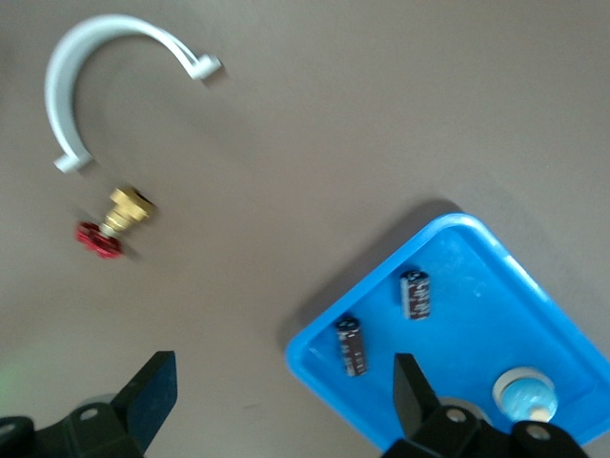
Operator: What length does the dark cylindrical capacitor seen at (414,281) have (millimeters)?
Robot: approx. 52 mm
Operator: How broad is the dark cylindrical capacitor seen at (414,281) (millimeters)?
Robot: approx. 28 mm
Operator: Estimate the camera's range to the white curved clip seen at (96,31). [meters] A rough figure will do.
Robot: approx. 0.34 m
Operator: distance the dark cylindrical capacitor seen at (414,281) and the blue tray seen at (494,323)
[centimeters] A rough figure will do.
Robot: approx. 12 cm
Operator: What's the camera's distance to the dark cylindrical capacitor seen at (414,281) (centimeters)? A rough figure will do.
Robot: approx. 38 cm
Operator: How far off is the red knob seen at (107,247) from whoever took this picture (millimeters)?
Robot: approx. 389 mm
